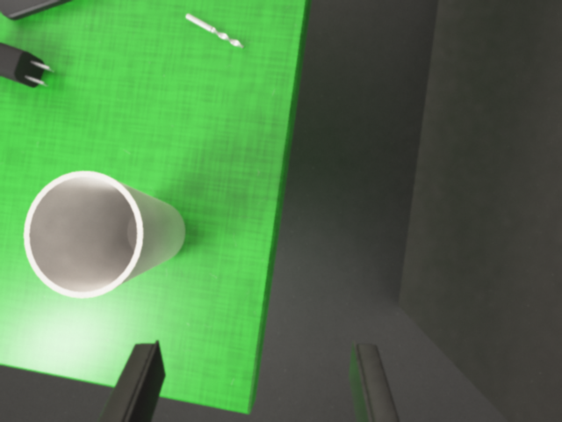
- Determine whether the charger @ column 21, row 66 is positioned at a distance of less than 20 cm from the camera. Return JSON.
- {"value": false}
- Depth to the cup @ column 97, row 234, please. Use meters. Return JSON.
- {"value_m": 0.277}
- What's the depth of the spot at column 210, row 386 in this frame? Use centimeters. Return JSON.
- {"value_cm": 30.2}
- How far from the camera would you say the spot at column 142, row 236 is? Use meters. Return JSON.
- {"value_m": 0.214}
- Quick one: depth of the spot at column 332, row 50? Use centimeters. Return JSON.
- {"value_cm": 96.9}
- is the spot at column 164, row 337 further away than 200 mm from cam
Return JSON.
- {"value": true}
